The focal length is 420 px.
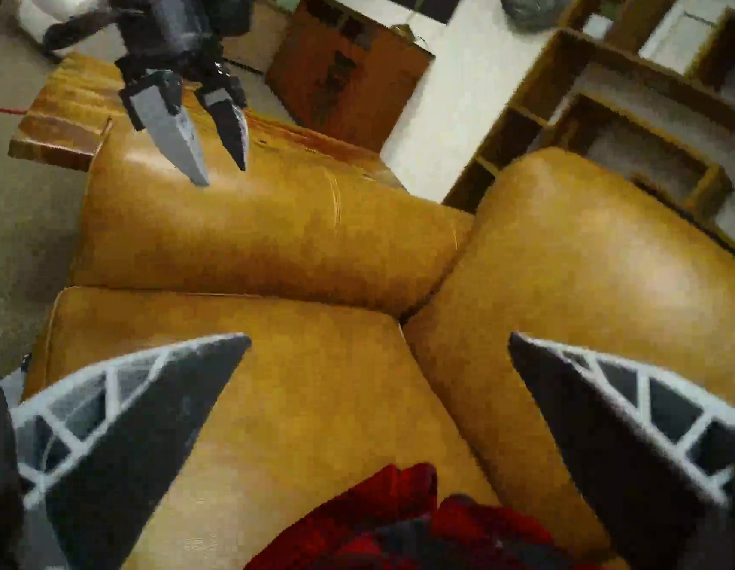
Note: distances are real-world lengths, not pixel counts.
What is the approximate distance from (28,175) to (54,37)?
1309 mm

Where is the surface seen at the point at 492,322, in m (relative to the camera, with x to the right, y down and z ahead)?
(0.203, 0.064, 0.683)

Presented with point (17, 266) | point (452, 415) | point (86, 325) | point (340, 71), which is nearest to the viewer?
point (86, 325)

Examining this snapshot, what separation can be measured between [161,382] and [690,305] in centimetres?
66.9

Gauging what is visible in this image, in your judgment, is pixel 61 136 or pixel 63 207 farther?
pixel 63 207

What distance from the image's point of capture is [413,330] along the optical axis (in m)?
0.791

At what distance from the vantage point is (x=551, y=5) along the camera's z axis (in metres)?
1.698

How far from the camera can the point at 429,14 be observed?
8.034 feet

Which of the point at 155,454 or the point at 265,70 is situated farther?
the point at 265,70

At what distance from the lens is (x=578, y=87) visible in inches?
65.99

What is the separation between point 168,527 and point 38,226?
45.43 inches

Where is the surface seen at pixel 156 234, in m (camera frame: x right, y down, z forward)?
(-0.271, -0.060, 0.520)

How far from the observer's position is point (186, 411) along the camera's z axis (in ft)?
0.305

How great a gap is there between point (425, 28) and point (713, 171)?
6.816 ft

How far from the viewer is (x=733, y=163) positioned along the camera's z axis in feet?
3.992

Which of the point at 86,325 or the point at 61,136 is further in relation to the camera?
the point at 61,136

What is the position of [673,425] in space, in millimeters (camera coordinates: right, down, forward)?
(55, 26, 70)

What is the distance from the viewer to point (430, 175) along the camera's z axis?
95.12 inches

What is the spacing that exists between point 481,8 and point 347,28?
36.89 inches

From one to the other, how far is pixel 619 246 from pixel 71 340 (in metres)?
0.761

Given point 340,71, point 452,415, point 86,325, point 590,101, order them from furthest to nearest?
1. point 340,71
2. point 590,101
3. point 452,415
4. point 86,325

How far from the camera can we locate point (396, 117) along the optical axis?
2.634 metres

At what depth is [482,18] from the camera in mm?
2132
